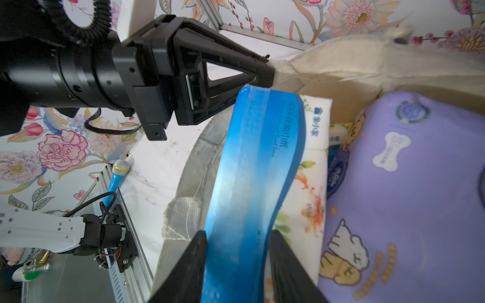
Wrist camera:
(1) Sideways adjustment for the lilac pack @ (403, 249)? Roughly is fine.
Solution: 9 cm to the right.
